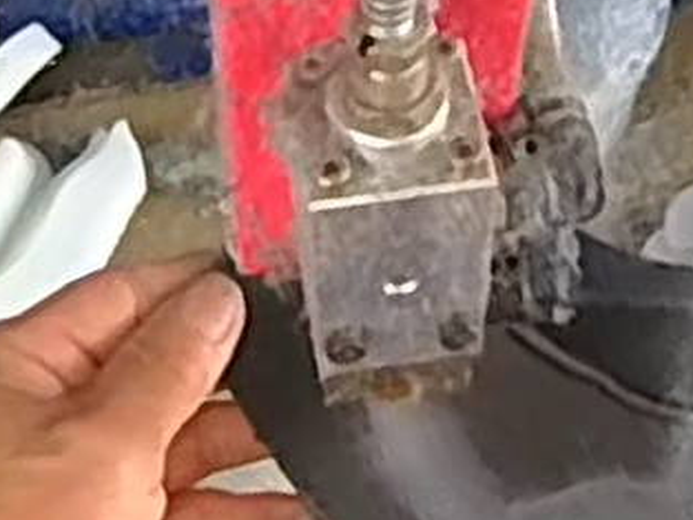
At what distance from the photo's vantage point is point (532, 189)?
299 millimetres

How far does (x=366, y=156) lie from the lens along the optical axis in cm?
27.0

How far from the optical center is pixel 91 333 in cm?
37.0

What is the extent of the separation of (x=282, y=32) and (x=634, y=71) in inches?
13.36

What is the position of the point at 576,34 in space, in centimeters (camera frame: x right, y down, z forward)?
(8.6, -8.4, 56.4)

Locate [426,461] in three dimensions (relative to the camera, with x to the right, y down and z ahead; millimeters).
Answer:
(20, 50, 375)

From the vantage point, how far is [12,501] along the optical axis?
32.5 cm

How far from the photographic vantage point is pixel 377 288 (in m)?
0.294

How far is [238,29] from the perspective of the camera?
27.8 centimetres

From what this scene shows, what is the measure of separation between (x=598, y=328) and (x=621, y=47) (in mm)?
203

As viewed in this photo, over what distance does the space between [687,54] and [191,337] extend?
387mm

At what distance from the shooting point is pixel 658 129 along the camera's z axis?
2.209 feet

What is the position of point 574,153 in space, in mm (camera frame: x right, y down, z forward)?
(46, -21, 304)

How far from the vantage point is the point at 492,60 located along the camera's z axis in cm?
29.3

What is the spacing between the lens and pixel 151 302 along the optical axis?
0.382 m
